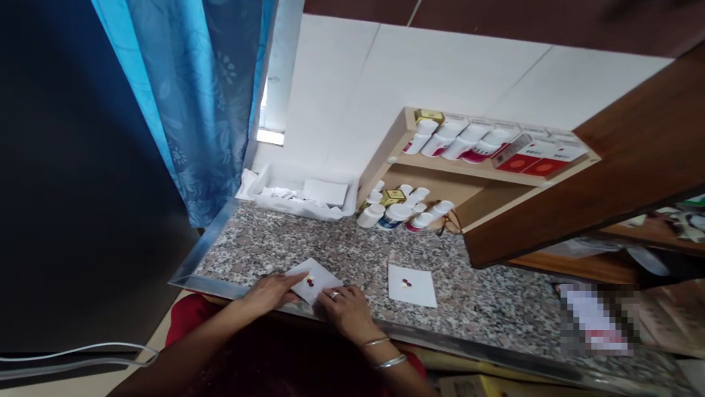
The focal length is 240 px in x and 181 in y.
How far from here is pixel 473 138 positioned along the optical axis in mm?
523

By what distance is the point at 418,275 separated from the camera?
57.1 centimetres

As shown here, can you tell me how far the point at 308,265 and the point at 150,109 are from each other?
1.816ft

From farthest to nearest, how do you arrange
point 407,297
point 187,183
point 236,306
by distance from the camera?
point 187,183 > point 407,297 > point 236,306

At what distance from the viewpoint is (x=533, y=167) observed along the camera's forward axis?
0.564 m

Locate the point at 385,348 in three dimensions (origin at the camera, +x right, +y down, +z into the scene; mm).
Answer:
(51, 308, 365)

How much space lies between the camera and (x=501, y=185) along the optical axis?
71.8cm

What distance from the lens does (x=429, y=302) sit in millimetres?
526

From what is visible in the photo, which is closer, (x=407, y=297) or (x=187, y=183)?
(x=407, y=297)

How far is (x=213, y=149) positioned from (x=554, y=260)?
847 mm

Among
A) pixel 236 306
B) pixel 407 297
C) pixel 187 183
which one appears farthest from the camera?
pixel 187 183

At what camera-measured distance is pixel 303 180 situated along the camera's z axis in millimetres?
676

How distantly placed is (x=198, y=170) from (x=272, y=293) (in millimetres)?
465

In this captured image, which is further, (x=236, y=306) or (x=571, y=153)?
(x=571, y=153)

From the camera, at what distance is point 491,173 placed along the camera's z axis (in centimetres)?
58.2

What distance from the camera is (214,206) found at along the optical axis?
0.685m

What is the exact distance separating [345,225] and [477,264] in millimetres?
313

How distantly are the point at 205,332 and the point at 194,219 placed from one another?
0.565 m

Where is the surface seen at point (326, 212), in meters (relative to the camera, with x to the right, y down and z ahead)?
(-0.067, 0.045, 0.603)

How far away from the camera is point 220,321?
0.290 metres

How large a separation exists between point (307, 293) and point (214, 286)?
186 millimetres

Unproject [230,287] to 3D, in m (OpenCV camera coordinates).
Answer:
(-0.231, 0.230, 0.395)

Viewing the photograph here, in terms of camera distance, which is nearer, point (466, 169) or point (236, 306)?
point (236, 306)
